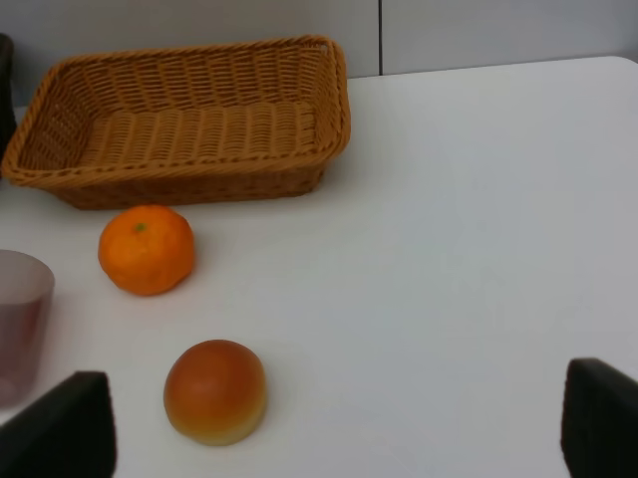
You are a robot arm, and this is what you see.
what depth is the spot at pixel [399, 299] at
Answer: Approximately 0.44 m.
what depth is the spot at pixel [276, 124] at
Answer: Approximately 0.58 m.
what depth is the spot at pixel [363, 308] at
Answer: Approximately 0.44 m.
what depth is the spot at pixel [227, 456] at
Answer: Approximately 0.37 m.
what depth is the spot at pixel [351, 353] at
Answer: Approximately 0.41 m.
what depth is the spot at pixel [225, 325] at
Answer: Approximately 0.44 m.
